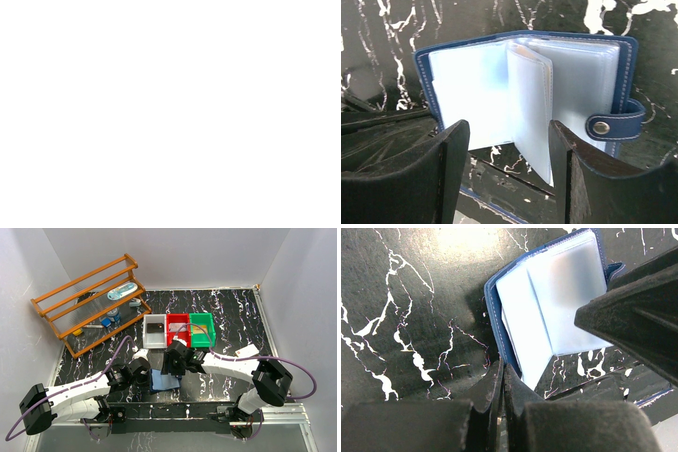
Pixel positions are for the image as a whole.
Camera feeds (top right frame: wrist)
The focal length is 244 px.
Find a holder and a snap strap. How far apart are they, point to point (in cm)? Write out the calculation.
Holder: at (472, 83), depth ≈ 18.0 cm
Snap strap: at (615, 125), depth ≈ 15.3 cm
Gap in the image plane ≈ 9.9 cm
Depth gap = 18.0 − 15.3 = 2.7 cm
Total distance = √(gap in the image plane² + depth gap²) = √(9.9² + 2.7²) = 10.3 cm
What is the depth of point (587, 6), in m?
0.155
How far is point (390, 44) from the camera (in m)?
0.261
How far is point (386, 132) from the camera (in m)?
0.163
